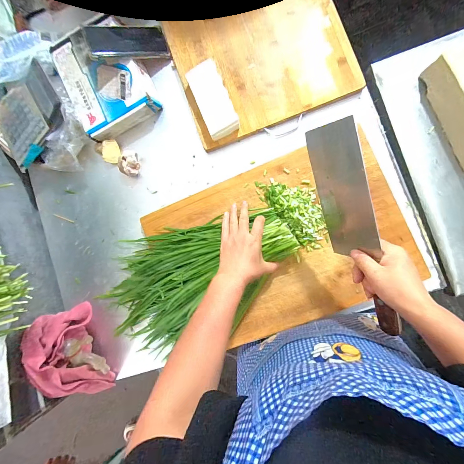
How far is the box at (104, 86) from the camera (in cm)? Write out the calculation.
Endpoints: (67, 41), (121, 134)
Actual size ≈ 24.4 cm
Size in pixels = √((121 − 67)² + (134 − 41)²) = 108 px
Focal length ≈ 250 px
Depth = focal length × actual size ÷ size in pixels = 250 × 24.4 ÷ 108 = 56.5 cm
